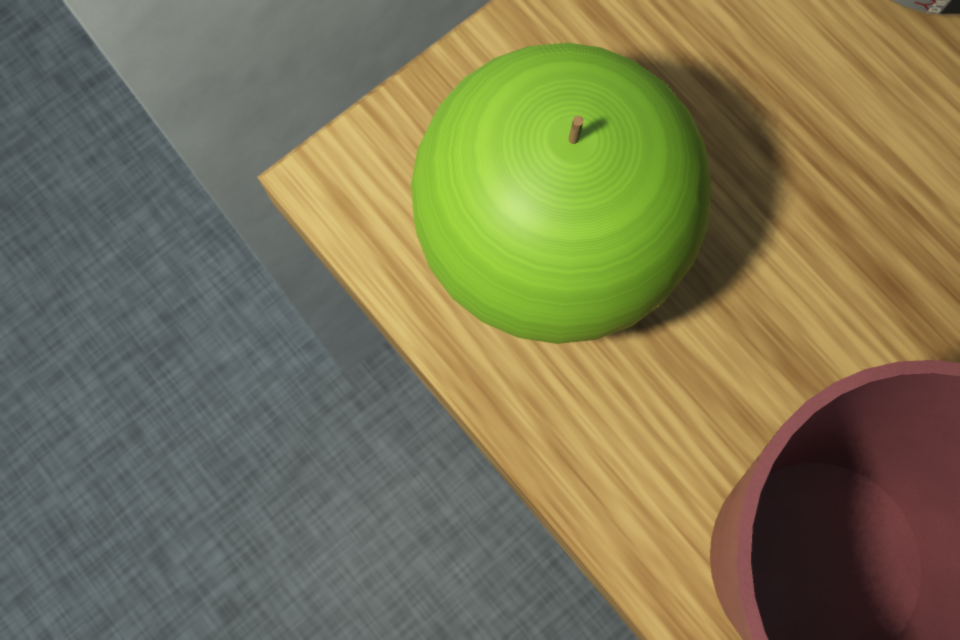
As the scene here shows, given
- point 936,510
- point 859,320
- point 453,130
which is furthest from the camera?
point 859,320

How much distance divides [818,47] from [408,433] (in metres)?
0.840

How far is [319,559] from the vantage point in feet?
3.506

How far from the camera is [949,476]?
25.0cm

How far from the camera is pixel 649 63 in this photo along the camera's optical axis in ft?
1.028

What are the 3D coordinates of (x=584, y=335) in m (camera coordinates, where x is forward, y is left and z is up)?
(0.251, -0.028, -0.004)

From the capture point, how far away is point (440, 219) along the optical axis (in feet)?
0.786

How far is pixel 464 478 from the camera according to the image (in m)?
1.091

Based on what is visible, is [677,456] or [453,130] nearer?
[453,130]

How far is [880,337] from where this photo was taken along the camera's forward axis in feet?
0.960

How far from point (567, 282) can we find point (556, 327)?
17 millimetres

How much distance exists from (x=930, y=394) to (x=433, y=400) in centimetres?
90.7

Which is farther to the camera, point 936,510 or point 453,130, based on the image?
point 936,510

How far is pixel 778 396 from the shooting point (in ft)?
0.946

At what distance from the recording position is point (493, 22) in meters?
0.316

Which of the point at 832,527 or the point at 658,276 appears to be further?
the point at 832,527

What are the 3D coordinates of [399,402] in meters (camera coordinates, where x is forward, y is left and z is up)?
(1.110, 0.094, -0.096)

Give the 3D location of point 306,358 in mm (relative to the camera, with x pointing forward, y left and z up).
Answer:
(1121, 204, -45)

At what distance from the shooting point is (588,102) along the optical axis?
9.03 inches

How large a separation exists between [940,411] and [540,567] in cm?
87.9

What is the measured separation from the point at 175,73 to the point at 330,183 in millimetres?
169

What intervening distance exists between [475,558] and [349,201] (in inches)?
32.61

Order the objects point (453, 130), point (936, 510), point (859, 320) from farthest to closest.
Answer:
point (859, 320) → point (936, 510) → point (453, 130)
